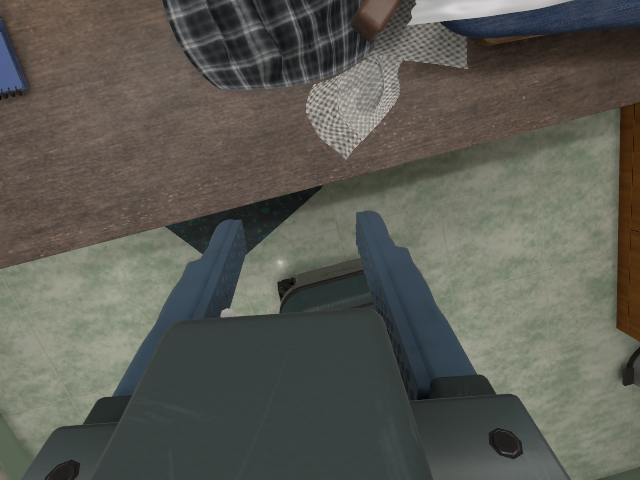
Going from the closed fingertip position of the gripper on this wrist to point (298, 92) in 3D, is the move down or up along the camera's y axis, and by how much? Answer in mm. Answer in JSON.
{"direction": "up", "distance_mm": 183}

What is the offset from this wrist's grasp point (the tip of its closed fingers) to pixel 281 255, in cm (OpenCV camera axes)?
(-13.6, 6.3, 115.9)

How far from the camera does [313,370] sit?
4.1cm

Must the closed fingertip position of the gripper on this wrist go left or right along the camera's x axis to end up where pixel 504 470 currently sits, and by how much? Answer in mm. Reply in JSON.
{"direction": "right", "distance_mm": 36}

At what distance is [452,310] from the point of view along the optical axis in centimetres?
146.8

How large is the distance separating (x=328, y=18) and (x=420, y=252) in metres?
1.08

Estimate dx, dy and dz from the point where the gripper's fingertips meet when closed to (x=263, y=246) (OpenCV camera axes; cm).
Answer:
(-20.1, 2.8, 114.2)

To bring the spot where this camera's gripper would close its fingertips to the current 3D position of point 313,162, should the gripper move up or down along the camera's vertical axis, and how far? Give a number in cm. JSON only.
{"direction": "up", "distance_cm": 10.0}

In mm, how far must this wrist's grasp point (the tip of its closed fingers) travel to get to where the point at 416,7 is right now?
305

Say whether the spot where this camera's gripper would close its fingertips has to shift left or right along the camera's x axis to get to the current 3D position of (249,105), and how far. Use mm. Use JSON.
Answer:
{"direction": "left", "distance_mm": 80}

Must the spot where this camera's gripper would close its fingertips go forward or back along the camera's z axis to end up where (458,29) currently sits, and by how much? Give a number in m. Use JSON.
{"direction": "forward", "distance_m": 0.191}

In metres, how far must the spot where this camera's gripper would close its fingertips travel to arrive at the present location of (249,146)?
0.33

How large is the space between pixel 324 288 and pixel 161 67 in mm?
846

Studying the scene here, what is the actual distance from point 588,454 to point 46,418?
8.297 ft

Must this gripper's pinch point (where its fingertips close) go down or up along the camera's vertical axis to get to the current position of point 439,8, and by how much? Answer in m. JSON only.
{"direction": "up", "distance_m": 0.223}

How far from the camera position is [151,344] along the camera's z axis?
9.1cm

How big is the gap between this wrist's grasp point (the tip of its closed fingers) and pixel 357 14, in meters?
0.33

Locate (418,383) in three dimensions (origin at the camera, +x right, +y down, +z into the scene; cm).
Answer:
(2.2, 3.1, 7.7)

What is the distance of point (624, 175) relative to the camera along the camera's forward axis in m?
1.34

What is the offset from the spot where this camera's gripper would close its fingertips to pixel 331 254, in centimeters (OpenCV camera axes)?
(5.3, 6.0, 117.7)
